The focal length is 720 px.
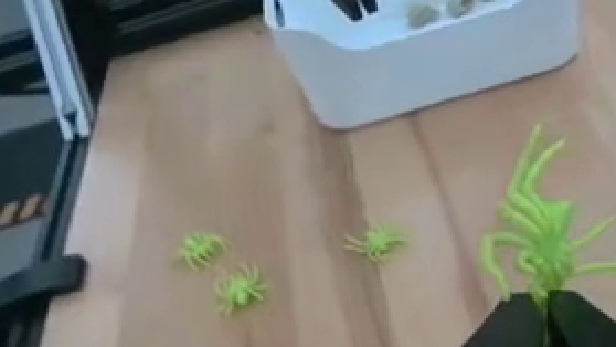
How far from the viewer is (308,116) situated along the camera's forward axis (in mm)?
503

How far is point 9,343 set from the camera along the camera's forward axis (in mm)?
429

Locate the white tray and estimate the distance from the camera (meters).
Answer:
[425,40], 0.429 meters

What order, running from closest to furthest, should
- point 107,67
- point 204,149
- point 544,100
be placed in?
1. point 544,100
2. point 204,149
3. point 107,67

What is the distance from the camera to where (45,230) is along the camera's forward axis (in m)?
0.501

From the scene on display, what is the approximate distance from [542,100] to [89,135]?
333 mm

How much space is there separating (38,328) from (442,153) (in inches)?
9.60

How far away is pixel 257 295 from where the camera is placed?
388 mm

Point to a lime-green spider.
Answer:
(539, 239)

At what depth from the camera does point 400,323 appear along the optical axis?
341 mm

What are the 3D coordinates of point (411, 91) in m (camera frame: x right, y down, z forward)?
(0.066, -0.052, 0.453)

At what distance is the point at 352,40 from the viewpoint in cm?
53.7

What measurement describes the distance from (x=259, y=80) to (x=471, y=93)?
0.171 meters

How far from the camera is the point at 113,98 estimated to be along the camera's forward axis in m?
0.610

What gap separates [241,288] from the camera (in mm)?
393

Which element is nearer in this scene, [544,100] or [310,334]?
[310,334]

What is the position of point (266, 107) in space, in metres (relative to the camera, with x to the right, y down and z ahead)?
(-0.026, -0.046, 0.527)

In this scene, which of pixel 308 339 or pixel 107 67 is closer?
pixel 308 339

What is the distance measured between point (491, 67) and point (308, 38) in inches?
4.49
